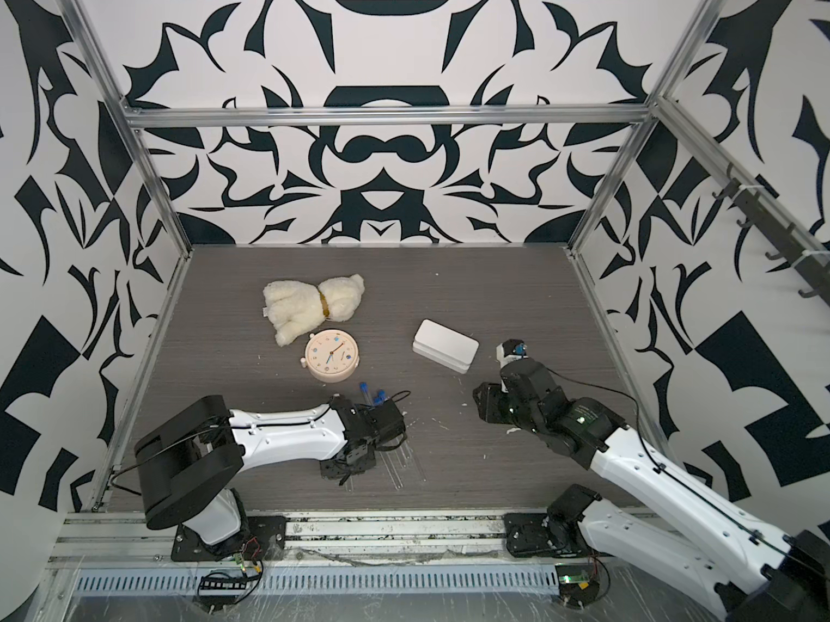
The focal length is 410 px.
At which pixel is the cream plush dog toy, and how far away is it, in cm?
(293, 308), 96.5 cm
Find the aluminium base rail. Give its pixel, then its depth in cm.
(77, 539), 76.8 cm
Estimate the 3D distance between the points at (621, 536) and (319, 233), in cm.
97.5
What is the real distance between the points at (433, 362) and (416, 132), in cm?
55.6
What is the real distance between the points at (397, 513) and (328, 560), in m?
0.149
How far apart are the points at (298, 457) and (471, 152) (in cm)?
83.7
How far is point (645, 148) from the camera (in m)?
0.987
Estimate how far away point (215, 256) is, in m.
1.220
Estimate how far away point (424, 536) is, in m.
0.769
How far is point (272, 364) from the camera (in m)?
0.980
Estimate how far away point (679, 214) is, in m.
0.874
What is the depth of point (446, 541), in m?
0.765
